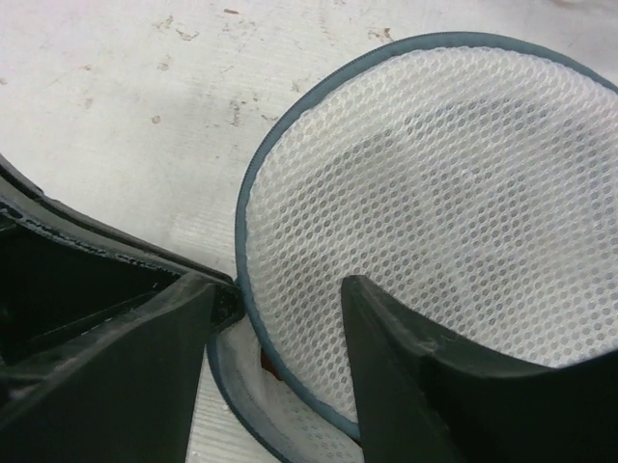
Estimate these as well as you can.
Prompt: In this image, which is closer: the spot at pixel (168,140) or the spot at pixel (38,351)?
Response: The spot at pixel (38,351)

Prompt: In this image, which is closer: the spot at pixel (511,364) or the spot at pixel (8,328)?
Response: The spot at pixel (511,364)

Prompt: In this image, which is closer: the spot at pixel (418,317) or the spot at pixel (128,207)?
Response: The spot at pixel (418,317)

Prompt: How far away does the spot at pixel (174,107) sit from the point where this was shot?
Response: 31.6 cm

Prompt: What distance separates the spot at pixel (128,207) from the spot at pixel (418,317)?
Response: 25.3 cm

